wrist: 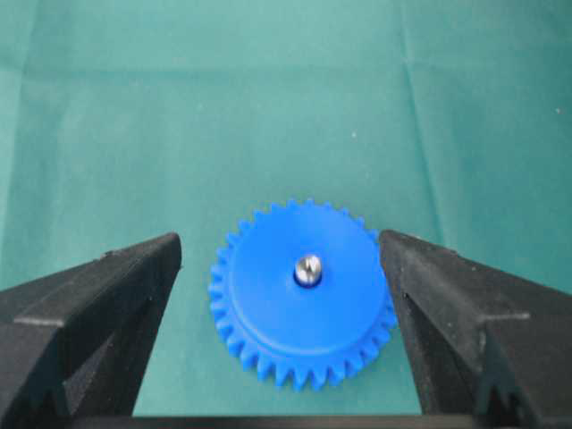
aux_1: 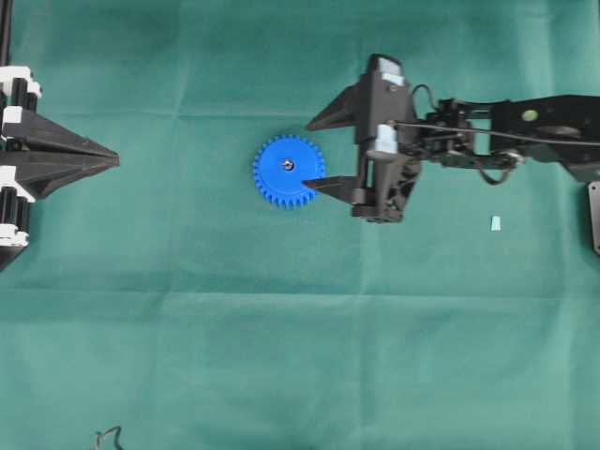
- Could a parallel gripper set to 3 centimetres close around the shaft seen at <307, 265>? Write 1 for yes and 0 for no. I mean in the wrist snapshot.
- 1
